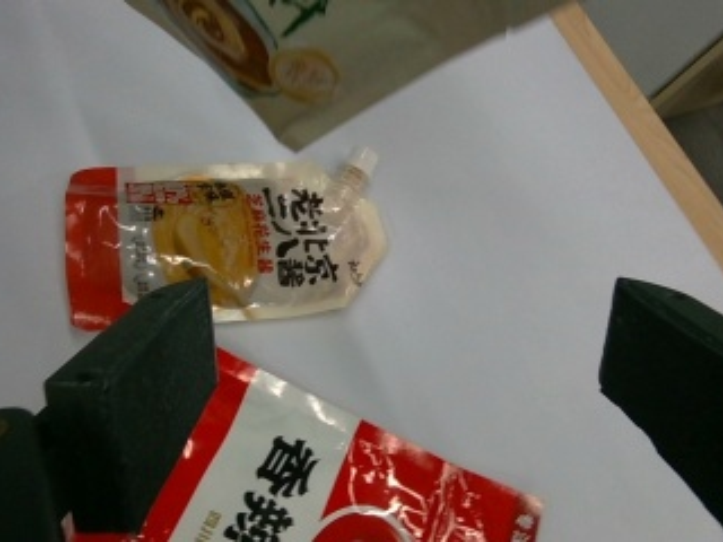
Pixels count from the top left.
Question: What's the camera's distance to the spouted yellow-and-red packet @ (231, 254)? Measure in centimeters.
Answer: 24.4

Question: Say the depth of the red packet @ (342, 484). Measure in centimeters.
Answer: 23.1

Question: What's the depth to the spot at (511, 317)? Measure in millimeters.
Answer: 300

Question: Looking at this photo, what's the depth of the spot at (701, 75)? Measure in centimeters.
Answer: 128.2

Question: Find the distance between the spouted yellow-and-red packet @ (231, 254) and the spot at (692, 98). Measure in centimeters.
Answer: 165.4

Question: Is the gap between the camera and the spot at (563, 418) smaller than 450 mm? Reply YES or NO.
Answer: YES

